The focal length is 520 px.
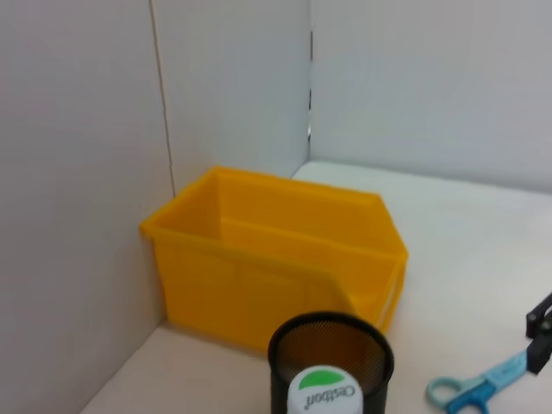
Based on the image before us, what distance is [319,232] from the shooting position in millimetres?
543

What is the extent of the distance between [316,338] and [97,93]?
0.243 meters

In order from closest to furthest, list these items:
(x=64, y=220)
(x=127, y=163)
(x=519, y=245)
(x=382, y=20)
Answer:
(x=64, y=220)
(x=127, y=163)
(x=519, y=245)
(x=382, y=20)

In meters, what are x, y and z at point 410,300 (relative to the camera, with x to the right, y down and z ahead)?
(0.149, 0.097, 0.559)

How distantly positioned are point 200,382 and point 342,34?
550mm

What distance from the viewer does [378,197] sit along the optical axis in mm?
508

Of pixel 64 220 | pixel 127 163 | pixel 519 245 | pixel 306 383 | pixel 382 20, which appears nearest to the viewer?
pixel 306 383

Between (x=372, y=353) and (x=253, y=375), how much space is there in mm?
138

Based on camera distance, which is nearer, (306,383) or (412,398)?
(306,383)

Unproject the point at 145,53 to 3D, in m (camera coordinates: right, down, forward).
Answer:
(-0.102, -0.128, 0.433)

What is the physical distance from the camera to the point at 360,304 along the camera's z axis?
54.5 centimetres

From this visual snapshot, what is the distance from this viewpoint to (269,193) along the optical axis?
21.58 inches

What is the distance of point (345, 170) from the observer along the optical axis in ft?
2.773

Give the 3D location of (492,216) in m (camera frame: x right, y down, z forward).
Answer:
(0.298, 0.009, 0.711)

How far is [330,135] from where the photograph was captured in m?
0.864

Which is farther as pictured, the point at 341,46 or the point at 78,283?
the point at 341,46

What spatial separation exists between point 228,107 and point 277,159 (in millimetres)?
185

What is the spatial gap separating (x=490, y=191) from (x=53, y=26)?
2.092 ft

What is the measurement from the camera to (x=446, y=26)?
0.730 metres

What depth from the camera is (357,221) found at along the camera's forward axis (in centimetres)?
52.0

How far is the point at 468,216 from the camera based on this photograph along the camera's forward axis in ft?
2.328

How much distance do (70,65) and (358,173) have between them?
0.547 m

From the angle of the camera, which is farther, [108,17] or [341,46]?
[341,46]
